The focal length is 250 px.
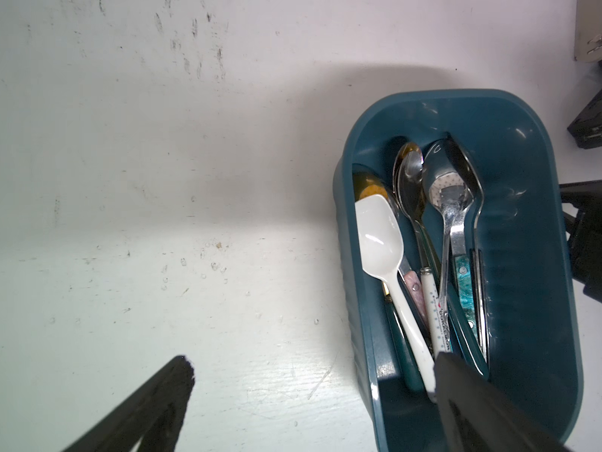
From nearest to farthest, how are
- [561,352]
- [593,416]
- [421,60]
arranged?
[561,352] < [421,60] < [593,416]

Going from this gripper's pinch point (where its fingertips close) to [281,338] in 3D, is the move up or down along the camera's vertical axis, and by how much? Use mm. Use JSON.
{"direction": "down", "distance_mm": 36}

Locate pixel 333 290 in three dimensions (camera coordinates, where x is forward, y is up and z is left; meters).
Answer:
(0.216, -0.052, -0.028)

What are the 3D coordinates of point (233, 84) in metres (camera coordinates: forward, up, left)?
(0.206, 0.107, 0.054)

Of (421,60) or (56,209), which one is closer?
(56,209)

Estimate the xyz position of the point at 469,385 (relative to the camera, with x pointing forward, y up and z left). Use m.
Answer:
(0.075, -0.046, -0.052)

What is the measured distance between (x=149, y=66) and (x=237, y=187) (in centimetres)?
10.6

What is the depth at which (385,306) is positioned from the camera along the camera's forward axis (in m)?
0.22

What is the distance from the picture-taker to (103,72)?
19.2cm

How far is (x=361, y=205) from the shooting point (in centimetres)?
19.1

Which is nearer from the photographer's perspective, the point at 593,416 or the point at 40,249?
the point at 40,249

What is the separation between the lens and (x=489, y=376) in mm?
222

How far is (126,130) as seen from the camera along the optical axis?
19.3 cm

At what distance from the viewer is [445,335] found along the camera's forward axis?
207 mm

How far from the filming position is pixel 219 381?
20.0 centimetres

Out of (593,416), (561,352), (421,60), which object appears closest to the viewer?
(561,352)

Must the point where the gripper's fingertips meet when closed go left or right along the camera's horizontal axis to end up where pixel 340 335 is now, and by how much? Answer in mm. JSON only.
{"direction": "right", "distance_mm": 28}

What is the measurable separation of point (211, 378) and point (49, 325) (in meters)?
0.11

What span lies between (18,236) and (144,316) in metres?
0.09

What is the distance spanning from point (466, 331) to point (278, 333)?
162 mm

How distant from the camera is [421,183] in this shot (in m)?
0.21

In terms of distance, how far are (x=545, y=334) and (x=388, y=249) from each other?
14.2cm

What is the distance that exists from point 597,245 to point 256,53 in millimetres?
291

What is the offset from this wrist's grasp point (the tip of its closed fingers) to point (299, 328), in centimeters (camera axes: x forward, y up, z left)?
(11.5, -3.0, 0.7)

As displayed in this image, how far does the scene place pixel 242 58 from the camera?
0.681 feet

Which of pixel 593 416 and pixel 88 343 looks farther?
pixel 593 416

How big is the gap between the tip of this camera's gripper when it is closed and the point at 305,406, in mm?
145
